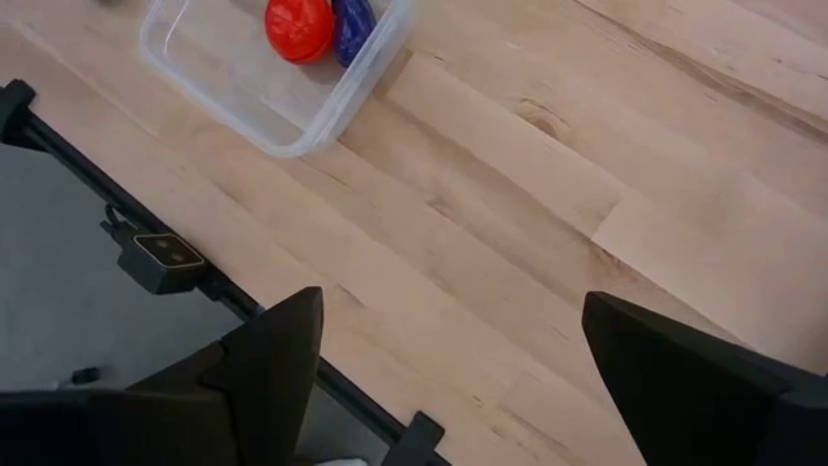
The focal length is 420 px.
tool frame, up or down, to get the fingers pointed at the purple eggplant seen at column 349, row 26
Shift up.
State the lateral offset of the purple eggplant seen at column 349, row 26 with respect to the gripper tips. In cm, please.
Should be 5.6 centimeters left.
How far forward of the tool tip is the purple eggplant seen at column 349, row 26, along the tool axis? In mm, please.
The purple eggplant seen at column 349, row 26: 244 millimeters.
